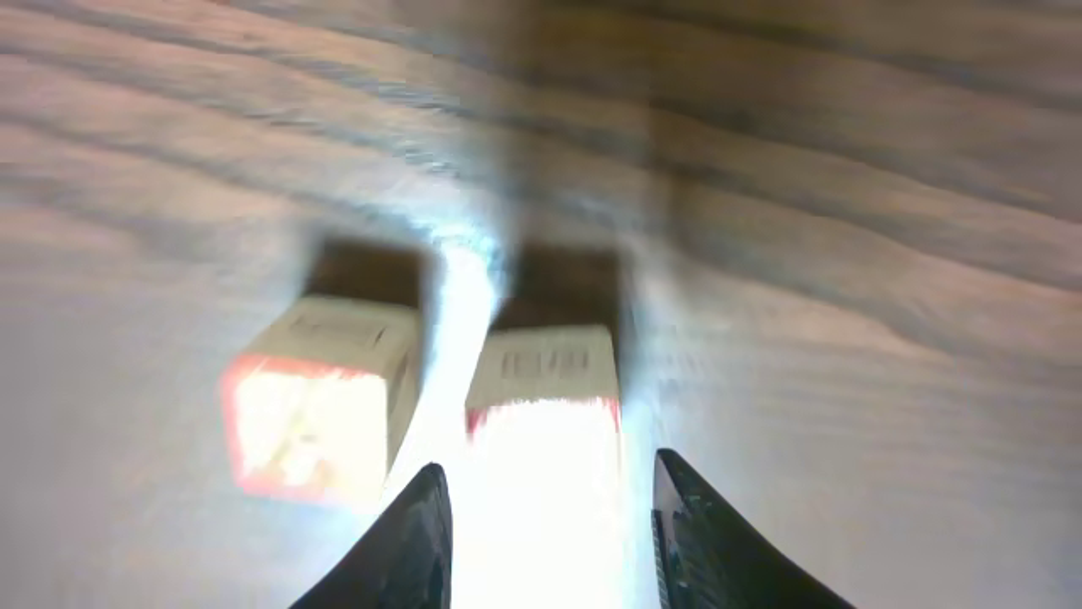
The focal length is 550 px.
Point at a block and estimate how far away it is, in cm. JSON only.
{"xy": [322, 379], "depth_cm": 10.2}
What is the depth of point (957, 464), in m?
0.14
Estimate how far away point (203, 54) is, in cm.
10.7
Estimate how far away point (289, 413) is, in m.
0.10
